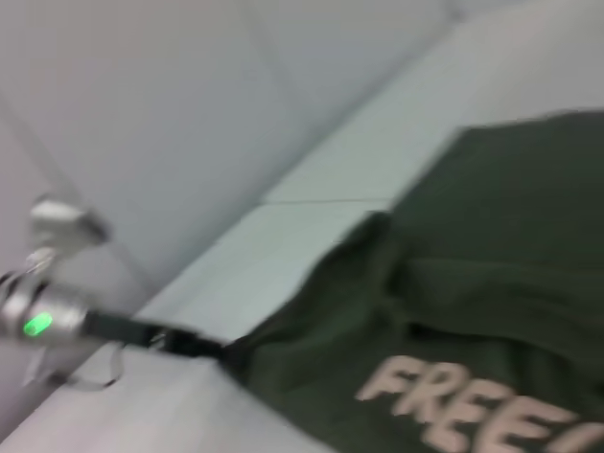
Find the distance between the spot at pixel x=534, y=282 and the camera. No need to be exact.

17 inches

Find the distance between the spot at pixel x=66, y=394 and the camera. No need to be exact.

31 inches

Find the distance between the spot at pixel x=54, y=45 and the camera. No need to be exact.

33 inches

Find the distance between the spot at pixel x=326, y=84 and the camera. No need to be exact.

43 inches

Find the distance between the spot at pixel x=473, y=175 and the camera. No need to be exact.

25 inches

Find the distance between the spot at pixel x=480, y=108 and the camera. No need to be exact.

30 inches

